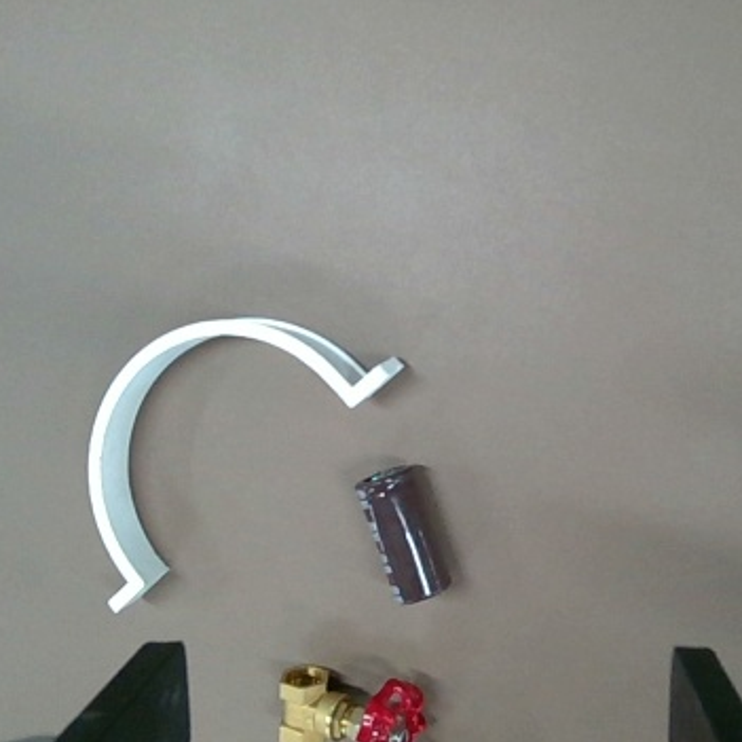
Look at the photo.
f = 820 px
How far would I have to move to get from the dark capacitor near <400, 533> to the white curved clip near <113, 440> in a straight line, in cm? 16.1
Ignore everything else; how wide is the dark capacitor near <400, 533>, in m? 0.028
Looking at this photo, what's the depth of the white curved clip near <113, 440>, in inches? 16.6
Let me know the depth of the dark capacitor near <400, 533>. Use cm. 38.9
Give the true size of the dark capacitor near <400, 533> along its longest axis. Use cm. 6.4
